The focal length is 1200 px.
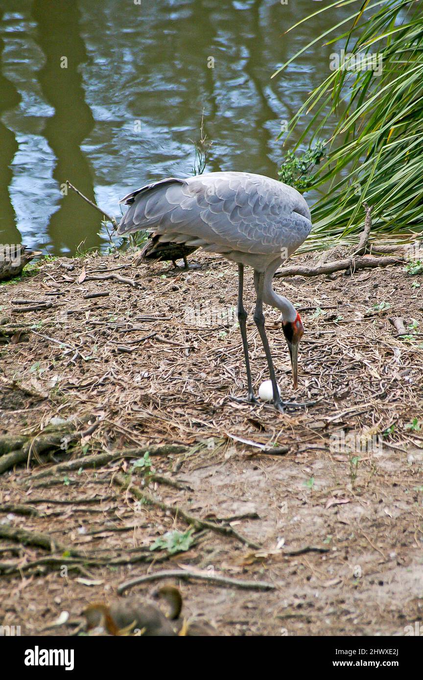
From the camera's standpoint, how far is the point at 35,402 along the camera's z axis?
23.3ft

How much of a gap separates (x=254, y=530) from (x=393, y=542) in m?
0.59

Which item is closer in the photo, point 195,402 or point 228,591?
point 228,591

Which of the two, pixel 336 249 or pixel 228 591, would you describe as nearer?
pixel 228 591

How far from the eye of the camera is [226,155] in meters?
18.5

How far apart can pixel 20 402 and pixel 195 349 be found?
5.15ft

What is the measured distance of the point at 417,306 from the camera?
9.06 m

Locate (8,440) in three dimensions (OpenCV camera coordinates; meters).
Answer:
(-1.04, 0.52, 6.17)

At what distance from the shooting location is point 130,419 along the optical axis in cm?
666

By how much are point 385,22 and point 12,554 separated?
8.01 metres

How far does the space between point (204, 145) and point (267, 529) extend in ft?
45.0

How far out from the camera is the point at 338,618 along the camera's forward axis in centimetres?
416

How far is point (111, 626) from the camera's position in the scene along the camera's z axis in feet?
12.3

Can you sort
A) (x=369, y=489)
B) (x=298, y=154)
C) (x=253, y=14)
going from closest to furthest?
(x=369, y=489), (x=298, y=154), (x=253, y=14)

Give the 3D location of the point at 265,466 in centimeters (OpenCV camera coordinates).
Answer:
(27, 64, 607)

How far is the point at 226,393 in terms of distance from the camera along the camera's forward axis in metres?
7.45

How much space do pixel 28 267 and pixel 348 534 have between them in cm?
725

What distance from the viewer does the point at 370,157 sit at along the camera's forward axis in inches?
465

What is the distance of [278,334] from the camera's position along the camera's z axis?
29.3 feet

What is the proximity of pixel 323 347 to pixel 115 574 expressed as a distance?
3.93 metres

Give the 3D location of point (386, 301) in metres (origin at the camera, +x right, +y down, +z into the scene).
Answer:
(1.35, -0.30, 9.30)

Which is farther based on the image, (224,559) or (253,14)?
(253,14)

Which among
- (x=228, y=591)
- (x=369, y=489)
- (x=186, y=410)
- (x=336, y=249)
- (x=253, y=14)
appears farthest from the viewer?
(x=253, y=14)
